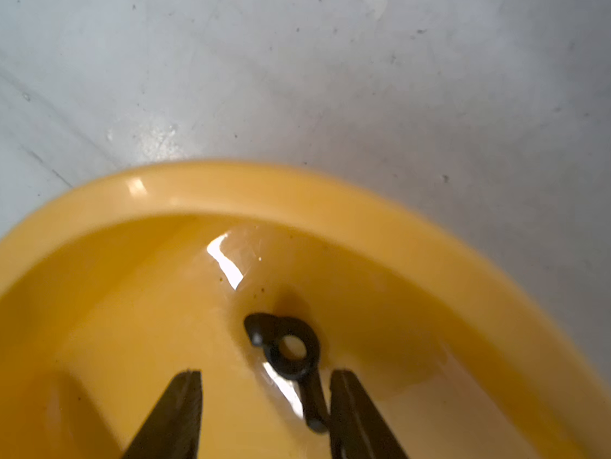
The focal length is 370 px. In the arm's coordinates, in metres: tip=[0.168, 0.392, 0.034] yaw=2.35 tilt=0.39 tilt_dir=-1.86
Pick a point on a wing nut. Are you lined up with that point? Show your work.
Wing nut: at (288, 355)
Spot straight below the gripper: (278, 364)
Gap right in the picture: about 0.002 m
Gap up in the picture: about 0.001 m
Picture right, in the arm's axes = (cos(yaw), sin(yaw)) = (cos(2.35), sin(2.35)) = (-0.703, 0.711)
Picture up, in the arm's axes = (-sin(yaw), cos(yaw)) = (-0.711, -0.703)
Move = gap right * picture right + gap up * picture up = 0.002 * (-0.703, 0.711) + 0.001 * (-0.711, -0.703) = (-0.002, 0.001) m
New position = tip + move = (0.168, 0.392) + (-0.002, 0.001) = (0.166, 0.393) m
Distance to move = sqrt((-0.002)^2 + 0.001^2) = 0.002 m
Lined up (within 0.02 m)? 0.002 < 0.02, so yes
